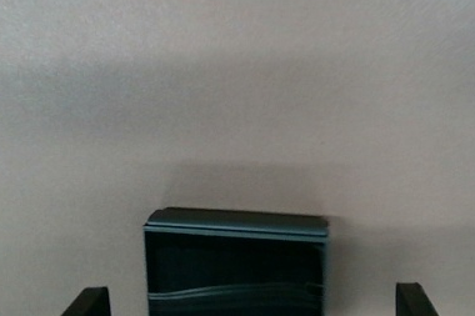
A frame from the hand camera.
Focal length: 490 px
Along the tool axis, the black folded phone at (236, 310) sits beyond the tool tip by 24 mm.
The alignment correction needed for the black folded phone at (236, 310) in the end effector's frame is 8 mm to the left and 19 mm down.
